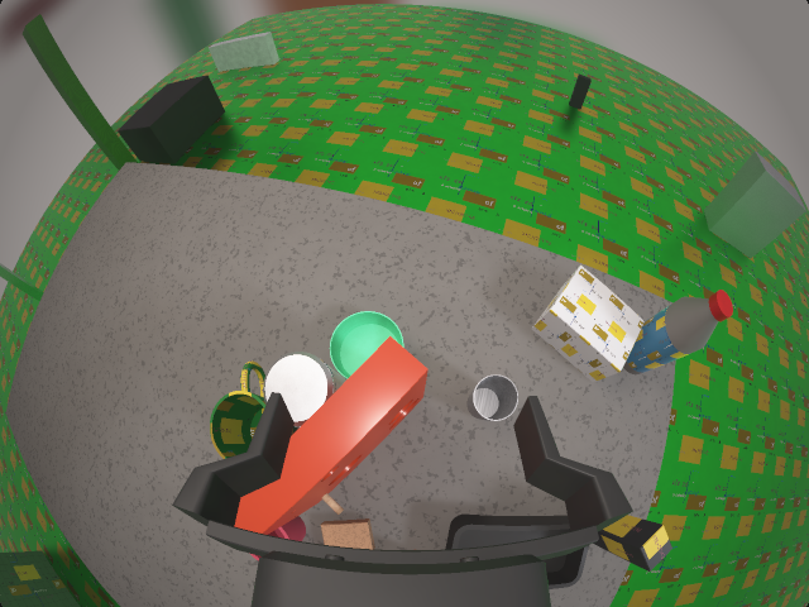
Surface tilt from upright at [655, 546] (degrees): 90
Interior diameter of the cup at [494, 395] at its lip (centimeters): 4
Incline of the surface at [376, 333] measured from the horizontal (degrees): 0
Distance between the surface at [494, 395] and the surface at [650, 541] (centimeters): 25
